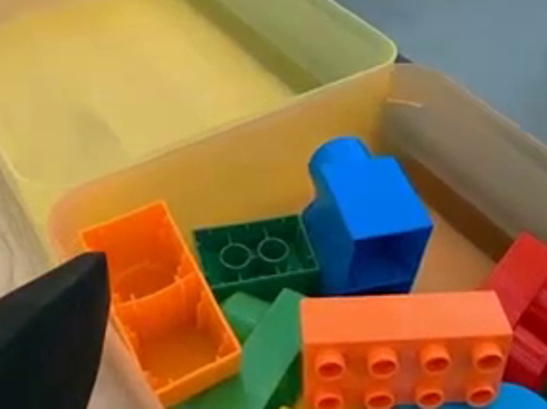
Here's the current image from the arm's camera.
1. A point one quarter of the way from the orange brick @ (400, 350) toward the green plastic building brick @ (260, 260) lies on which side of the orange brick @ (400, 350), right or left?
left
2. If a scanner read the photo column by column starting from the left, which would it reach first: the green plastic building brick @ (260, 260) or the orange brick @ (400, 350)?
the green plastic building brick
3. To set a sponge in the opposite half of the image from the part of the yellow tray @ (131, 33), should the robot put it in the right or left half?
right
